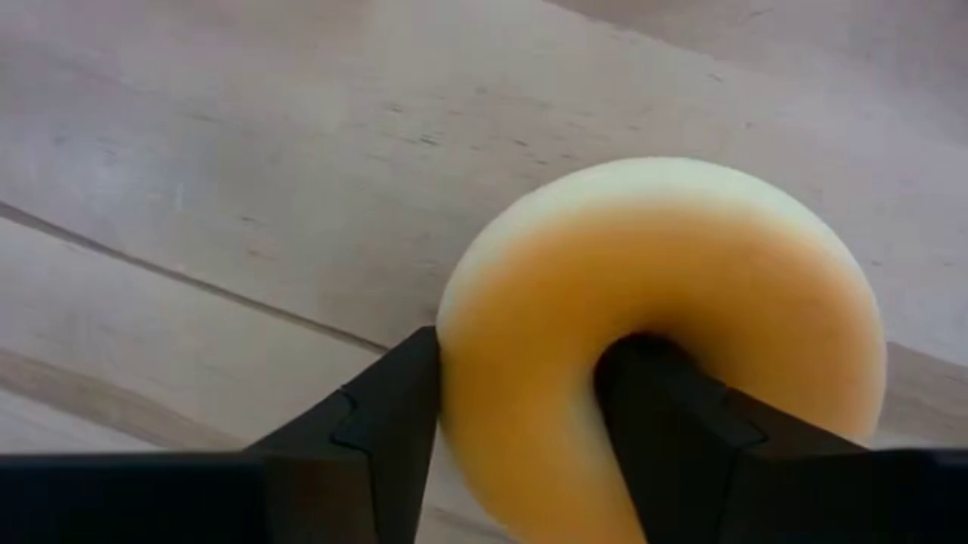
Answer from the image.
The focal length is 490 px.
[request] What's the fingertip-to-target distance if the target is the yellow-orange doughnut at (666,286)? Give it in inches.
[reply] 1.3
